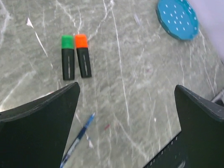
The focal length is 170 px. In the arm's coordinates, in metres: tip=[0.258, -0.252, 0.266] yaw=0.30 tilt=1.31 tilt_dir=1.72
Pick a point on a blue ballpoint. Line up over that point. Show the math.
Blue ballpoint: at (77, 140)
Spot straight below the gripper: (73, 114)
Gap right in the picture: about 0.014 m
Gap up in the picture: about -0.053 m
Picture right, in the arm's axes = (cos(yaw), sin(yaw)) = (cos(0.30), sin(0.30)) = (0.955, 0.296)
Picture up, in the arm's axes = (-sin(yaw), cos(yaw)) = (-0.296, 0.955)
Move = gap right * picture right + gap up * picture up = 0.014 * (0.955, 0.296) + (-0.053) * (-0.296, 0.955) = (0.029, -0.046) m
New position = tip + move = (0.258, -0.252) + (0.029, -0.046) = (0.287, -0.298) m
Length of the move = sqrt(0.029^2 + (-0.046)^2) = 0.054 m
Lined up to begin with (within 0.02 m)? 0.054 >= 0.02, so no
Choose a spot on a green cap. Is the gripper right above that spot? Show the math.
Green cap: at (67, 42)
Spot straight below the gripper: (73, 114)
Gap right in the picture: about -0.040 m
Gap up in the picture: about 0.155 m
Picture right, in the arm's axes = (cos(yaw), sin(yaw)) = (cos(0.30), sin(0.30)) = (0.955, 0.296)
Picture up, in the arm's axes = (-sin(yaw), cos(yaw)) = (-0.296, 0.955)
Move = gap right * picture right + gap up * picture up = -0.040 * (0.955, 0.296) + 0.155 * (-0.296, 0.955) = (-0.084, 0.136) m
New position = tip + move = (0.258, -0.252) + (-0.084, 0.136) = (0.174, -0.116) m
Length of the move = sqrt((-0.084)^2 + 0.136^2) = 0.160 m
Lined up (within 0.02 m)? 0.160 >= 0.02, so no
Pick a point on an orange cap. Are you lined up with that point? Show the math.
Orange cap: at (81, 40)
Spot straight below the gripper: (73, 114)
Gap right in the picture: about -0.010 m, ignoring height (the point only appears right of the landing spot because of the viewpoint)
Gap up in the picture: about 0.167 m
Picture right, in the arm's axes = (cos(yaw), sin(yaw)) = (cos(0.30), sin(0.30)) = (0.955, 0.296)
Picture up, in the arm's axes = (-sin(yaw), cos(yaw)) = (-0.296, 0.955)
Move = gap right * picture right + gap up * picture up = -0.010 * (0.955, 0.296) + 0.167 * (-0.296, 0.955) = (-0.059, 0.157) m
New position = tip + move = (0.258, -0.252) + (-0.059, 0.157) = (0.199, -0.095) m
Length of the move = sqrt((-0.059)^2 + 0.157^2) = 0.168 m
Lined up (within 0.02 m)? 0.168 >= 0.02, so no
